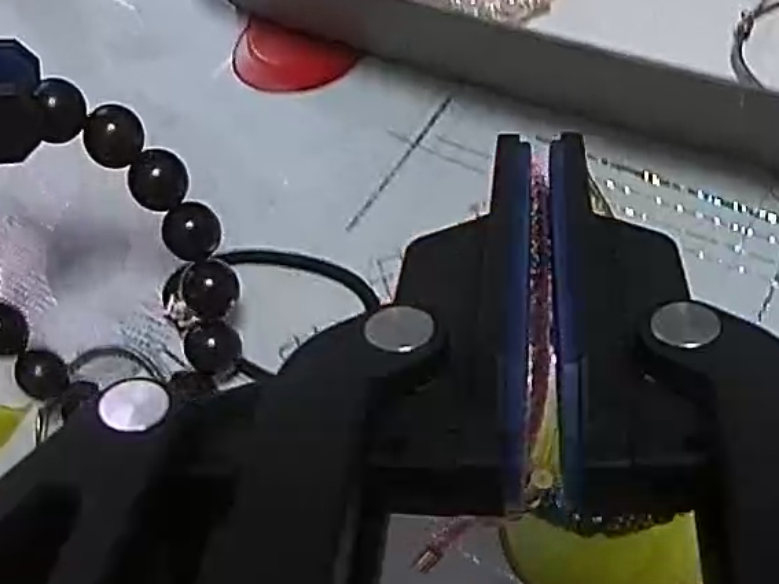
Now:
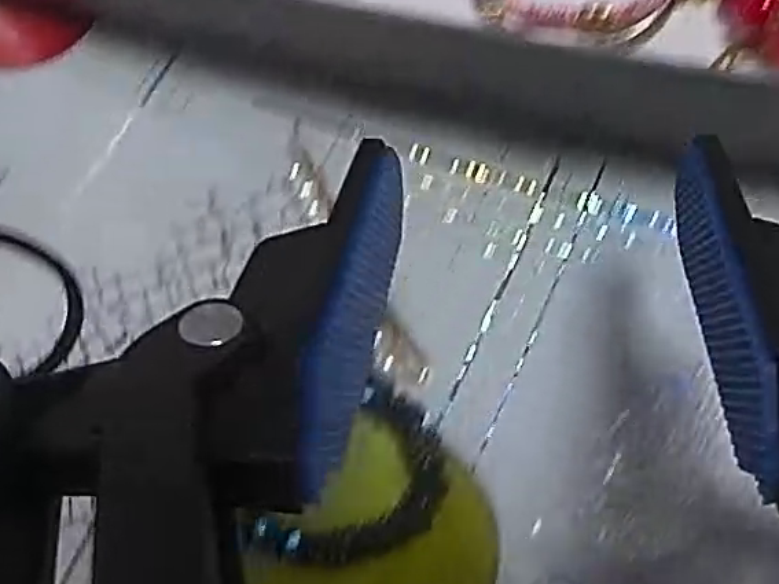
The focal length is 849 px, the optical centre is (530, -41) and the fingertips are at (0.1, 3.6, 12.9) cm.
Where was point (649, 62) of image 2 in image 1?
out of view
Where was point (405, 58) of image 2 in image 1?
[667, 104]
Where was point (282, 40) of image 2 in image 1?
[552, 81]
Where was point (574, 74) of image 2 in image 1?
out of view
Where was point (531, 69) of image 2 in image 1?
[776, 120]
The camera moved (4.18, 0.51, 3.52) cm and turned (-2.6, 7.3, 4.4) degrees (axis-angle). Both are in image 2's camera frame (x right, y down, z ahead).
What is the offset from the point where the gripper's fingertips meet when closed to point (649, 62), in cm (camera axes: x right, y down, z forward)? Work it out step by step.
Same point in image 1: out of view, so can't triangulate
Depth ≈ 14.4 cm
Right of the camera = (x - centre x) * depth / focal length = (649 - 530) * 14.4 / 849 = 2.0 cm
Down from the camera = (y - centre y) * depth / focal length = (62 - (-41)) * 14.4 / 849 = 1.7 cm
Offset = (right, down, depth) - fingertips = (2.0, 1.7, 14.4) - (0.1, 3.6, 12.9) = (1.9, -1.9, 1.5) cm
Between the fingers? no
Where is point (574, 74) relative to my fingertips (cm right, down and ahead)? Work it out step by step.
Same point in image 1: out of view, so can't triangulate
Depth ≈ 15.4 cm
Right of the camera = (x - centre x) * depth / focal length = (574 - 530) * 15.4 / 849 = 0.8 cm
Down from the camera = (y - centre y) * depth / focal length = (74 - (-41)) * 15.4 / 849 = 2.1 cm
Offset = (right, down, depth) - fingertips = (0.8, 2.1, 15.4) - (0.1, 3.6, 12.9) = (0.7, -1.5, 2.5) cm
Between the fingers? no
